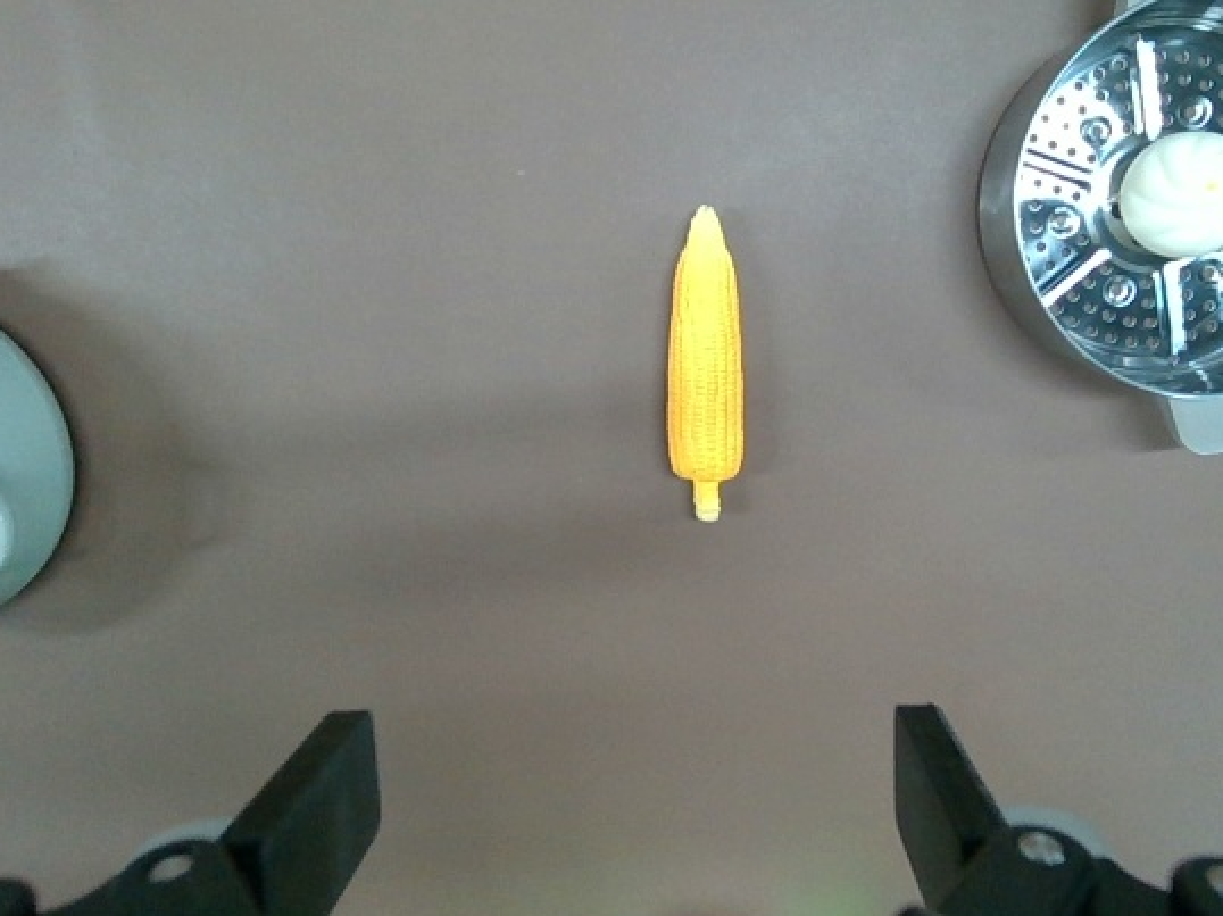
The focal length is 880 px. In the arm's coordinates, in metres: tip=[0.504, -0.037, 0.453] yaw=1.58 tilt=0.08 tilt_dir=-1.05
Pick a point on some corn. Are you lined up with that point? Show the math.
Corn: at (703, 364)
Where the gripper would land: (715, 396)
Offset right in the picture ≈ -0.007 m
Offset up in the picture ≈ 0.021 m
Picture right, in the arm's axes = (cos(yaw), sin(yaw)) = (cos(1.58), sin(1.58)) = (-0.009, 1.000)
Picture up, in the arm's axes = (-sin(yaw), cos(yaw)) = (-1.000, -0.009)
Move = offset right * picture right + offset up * picture up = -0.007 * (-0.009, 1.000) + 0.021 * (-1.000, -0.009) = (-0.021, -0.007) m
Goal = tip + move = (0.504, -0.037) + (-0.021, -0.007) = (0.483, -0.044) m
Length of the move = sqrt((-0.021)^2 + (-0.007)^2) = 0.022 m
Lined up (within 0.02 m)? 0.022 >= 0.02, so no
